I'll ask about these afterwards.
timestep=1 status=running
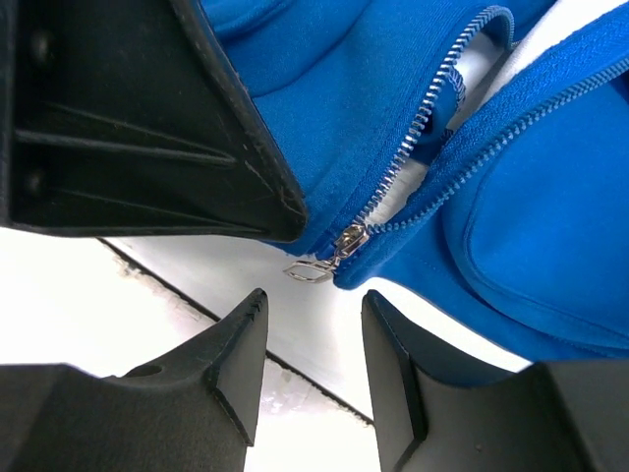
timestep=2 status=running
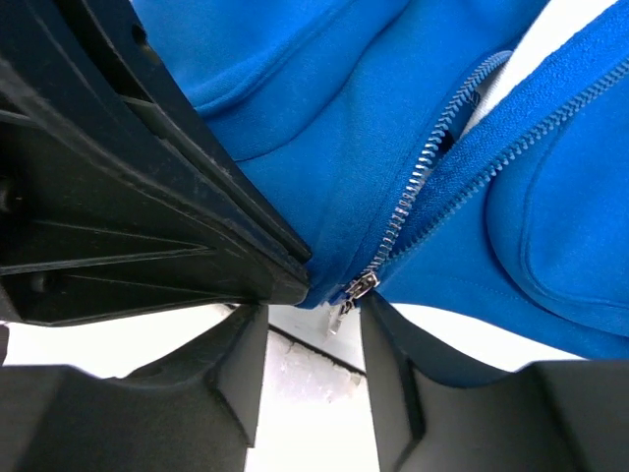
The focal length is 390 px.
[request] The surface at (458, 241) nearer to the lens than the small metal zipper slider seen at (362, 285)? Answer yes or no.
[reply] no
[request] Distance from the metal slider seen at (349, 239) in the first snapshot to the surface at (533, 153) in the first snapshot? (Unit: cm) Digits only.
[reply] 11.2
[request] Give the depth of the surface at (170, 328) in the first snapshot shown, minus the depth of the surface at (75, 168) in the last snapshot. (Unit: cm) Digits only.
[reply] 12.1
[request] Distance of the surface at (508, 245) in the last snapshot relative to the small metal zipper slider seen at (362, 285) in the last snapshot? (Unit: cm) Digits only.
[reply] 6.7
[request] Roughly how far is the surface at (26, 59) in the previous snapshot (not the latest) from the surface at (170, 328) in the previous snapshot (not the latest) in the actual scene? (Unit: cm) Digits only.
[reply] 15.8
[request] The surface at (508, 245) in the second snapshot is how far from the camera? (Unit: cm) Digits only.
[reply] 15.4
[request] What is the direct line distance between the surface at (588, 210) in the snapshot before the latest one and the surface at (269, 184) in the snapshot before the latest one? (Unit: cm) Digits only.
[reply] 16.2
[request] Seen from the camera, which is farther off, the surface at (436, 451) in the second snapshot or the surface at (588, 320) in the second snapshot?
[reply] surface at (588, 320) in the second snapshot
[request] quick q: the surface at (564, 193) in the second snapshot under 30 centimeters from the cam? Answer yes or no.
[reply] yes
